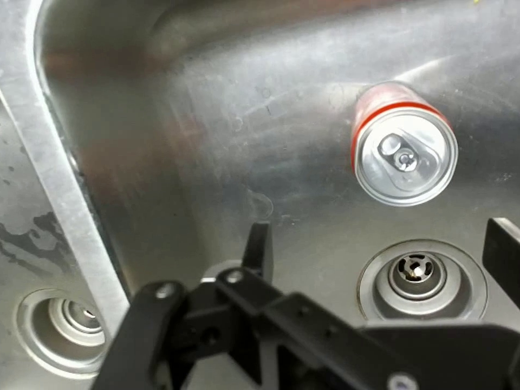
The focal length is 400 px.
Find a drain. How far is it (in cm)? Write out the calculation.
Position in the image: (421, 283)
Edge pixels: (360, 279), (485, 279)
Apparent size = 485 - 360 = 125 px
True size ≈ 10.4 cm
Depth = focal length × true size / apparent size = 400 × 10.4 / 125 = 33.3 cm
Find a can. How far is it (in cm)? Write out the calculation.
Position in the image: (404, 149)
Edge pixels: (351, 138), (458, 152)
Apparent size = √((458 - 351)² + (152 - 138)²) = 108 px
True size ≈ 5.5 cm
Depth = focal length × true size / apparent size = 400 × 5.5 / 108 = 20.4 cm
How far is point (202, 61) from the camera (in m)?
0.301
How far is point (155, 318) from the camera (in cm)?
9.8
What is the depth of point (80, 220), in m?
0.221
